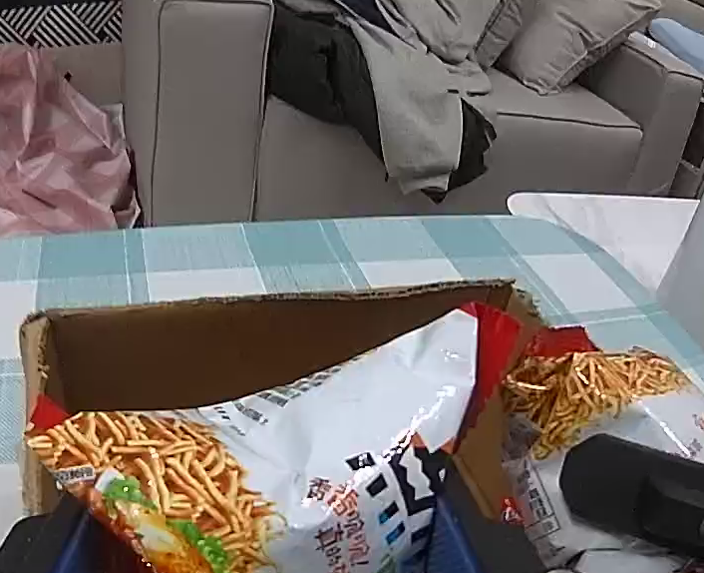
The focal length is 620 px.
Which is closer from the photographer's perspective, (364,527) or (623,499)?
(364,527)

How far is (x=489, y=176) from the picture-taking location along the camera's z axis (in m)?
1.533

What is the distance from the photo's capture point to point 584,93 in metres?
1.819

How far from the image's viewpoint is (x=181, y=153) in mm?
1234

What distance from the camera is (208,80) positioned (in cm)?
113.6

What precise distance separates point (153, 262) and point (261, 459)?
41.6 centimetres

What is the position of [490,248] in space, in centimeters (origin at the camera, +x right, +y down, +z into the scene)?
(13.3, -3.7, 58.0)

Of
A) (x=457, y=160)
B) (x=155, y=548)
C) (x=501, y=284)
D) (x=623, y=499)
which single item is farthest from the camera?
(x=457, y=160)

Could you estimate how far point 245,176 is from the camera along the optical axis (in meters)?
1.328

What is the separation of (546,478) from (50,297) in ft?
1.328

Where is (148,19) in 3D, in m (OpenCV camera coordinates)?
(-0.398, -0.547, 1.113)

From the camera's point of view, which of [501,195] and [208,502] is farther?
[501,195]

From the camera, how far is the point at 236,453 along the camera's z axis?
0.316 feet

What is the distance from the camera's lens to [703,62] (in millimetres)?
1969

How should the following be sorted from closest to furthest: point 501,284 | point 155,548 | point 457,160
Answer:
point 155,548 < point 501,284 < point 457,160

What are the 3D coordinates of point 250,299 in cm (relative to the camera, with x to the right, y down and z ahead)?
(-4.2, 0.6, 25.6)

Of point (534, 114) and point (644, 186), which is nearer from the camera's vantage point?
point (534, 114)

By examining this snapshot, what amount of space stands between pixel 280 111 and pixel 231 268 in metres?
0.855

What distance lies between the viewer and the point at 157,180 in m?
1.253

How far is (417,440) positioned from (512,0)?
5.750 feet

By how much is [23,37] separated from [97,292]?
1.612 m

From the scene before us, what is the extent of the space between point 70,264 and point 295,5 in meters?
1.061

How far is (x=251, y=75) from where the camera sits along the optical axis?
116.2 centimetres
